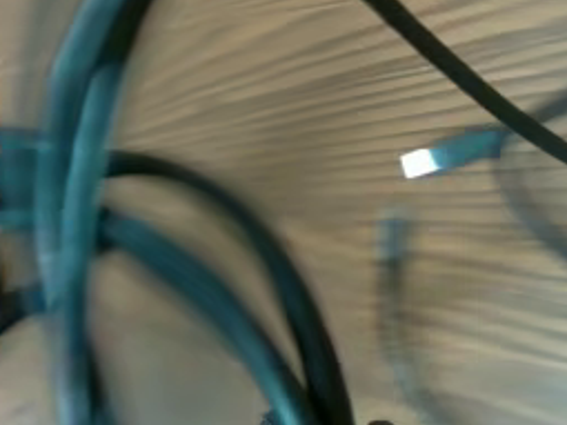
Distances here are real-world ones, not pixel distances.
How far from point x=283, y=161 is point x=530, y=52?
My estimate is 15.5 centimetres.

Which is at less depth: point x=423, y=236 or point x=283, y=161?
Point x=423, y=236 sits closer.

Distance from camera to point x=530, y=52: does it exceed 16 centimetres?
Yes

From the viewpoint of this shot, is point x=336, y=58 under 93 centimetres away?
Yes

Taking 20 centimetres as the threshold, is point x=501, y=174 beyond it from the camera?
Yes

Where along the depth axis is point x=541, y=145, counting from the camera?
That's 30.7 centimetres.

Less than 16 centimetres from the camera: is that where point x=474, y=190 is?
No

